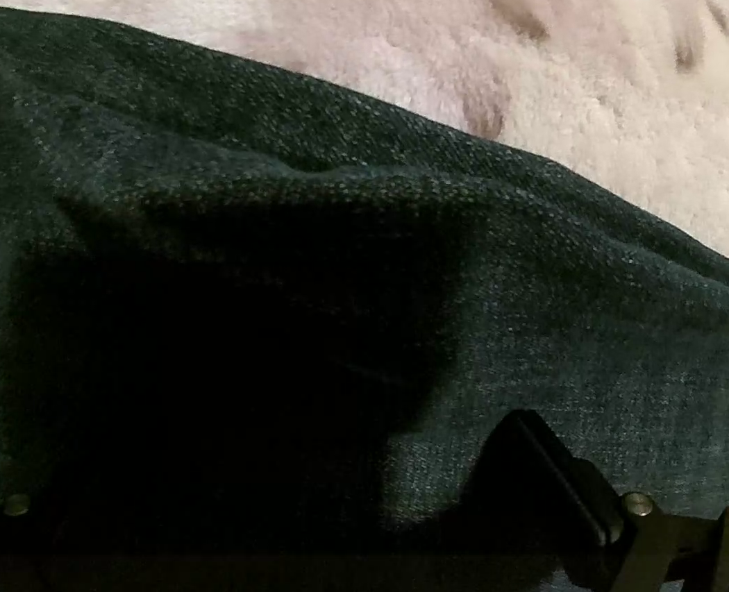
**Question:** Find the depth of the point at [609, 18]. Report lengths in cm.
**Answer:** 15.4cm.

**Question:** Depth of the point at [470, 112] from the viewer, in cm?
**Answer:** 15.5cm.

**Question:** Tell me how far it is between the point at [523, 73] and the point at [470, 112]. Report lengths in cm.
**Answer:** 3.3cm.

